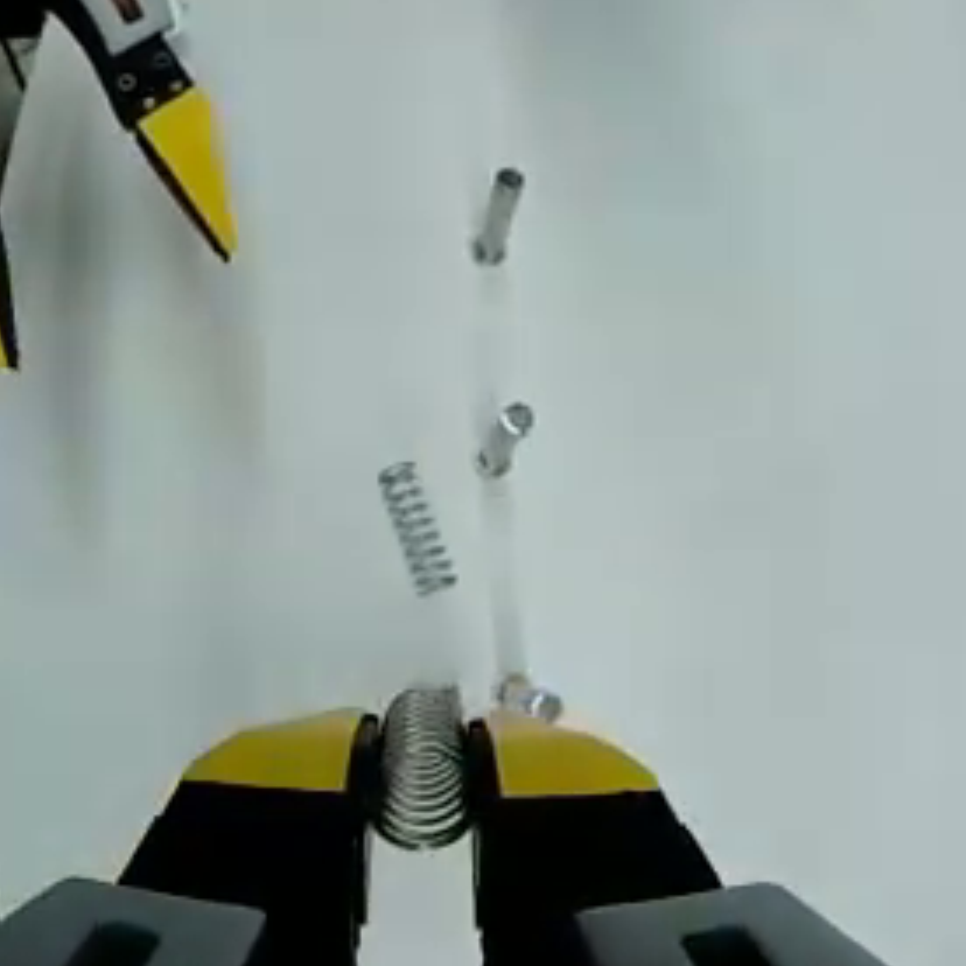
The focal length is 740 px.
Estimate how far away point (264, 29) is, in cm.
37.8
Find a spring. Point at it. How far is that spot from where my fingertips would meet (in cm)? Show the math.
Where the fingertips would meet: at (428, 735), depth ≈ 12.5 cm
Spring: at (404, 502), depth ≈ 29.5 cm
Ahead = object depth − fingertip depth = 29.5 − 12.5 = 17.0 cm
Right of the fingertips ≈ -0.5 cm
Down from the fingertips ≈ -1.9 cm
Straight-line distance = √(ahead² + right² + down²) = √(17.0² + (-0.5)² + (-1.9)²) = 17.1 cm
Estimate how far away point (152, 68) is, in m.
0.188
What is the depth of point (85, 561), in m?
0.283
